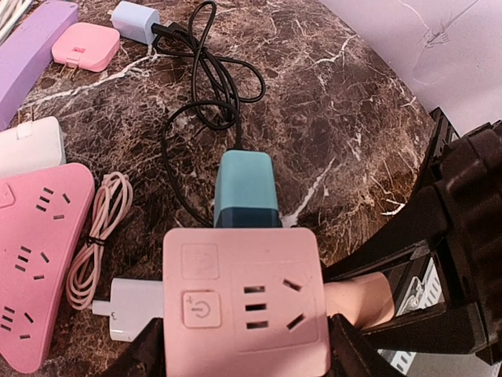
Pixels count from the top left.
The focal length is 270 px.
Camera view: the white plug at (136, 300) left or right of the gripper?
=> The lateral correction needed for the white plug at (136, 300) is to the left.
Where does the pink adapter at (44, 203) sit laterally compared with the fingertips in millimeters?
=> Relative to the jaws, the side-to-side position of the pink adapter at (44, 203) is 133 millimeters left.
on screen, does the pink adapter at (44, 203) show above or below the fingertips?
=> The pink adapter at (44, 203) appears above the fingertips in the 2D image.
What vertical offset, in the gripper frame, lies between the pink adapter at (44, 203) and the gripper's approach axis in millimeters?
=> On the wrist cam picture, the pink adapter at (44, 203) is away from where the fingers aim, vertically, by 21 millimeters up.
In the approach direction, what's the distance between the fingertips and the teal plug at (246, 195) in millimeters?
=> The along-axis distance from the fingertips to the teal plug at (246, 195) works out to 47 millimeters.
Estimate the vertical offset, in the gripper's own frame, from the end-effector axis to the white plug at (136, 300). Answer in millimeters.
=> For the arm to point straight at the white plug at (136, 300), its up/down shift in the end effector's frame is 33 millimeters down.
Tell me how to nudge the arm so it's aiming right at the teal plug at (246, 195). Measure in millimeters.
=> Depth aside, aligning with the teal plug at (246, 195) needs a move of 2 millimeters left and 35 millimeters up.
